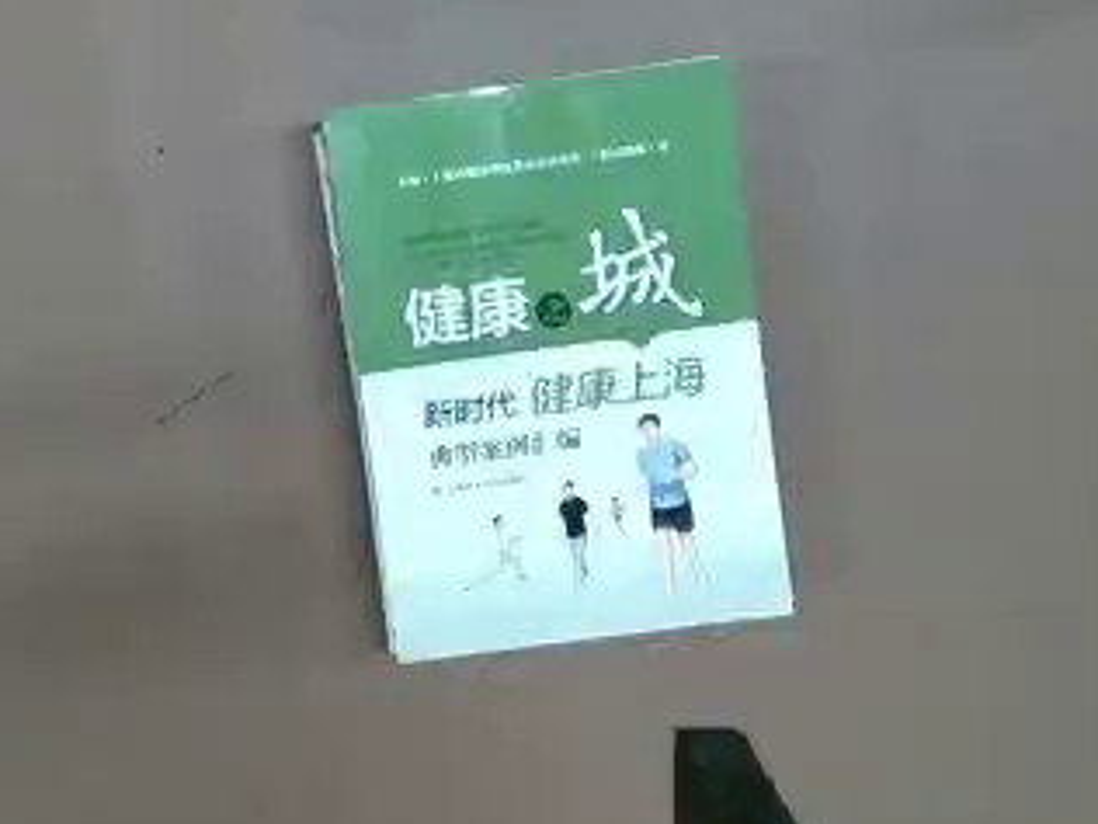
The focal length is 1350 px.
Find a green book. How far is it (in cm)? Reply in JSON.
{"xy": [557, 352], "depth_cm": 57.4}
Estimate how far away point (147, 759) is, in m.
0.620
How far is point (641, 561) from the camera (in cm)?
57.9
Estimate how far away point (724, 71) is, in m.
0.567
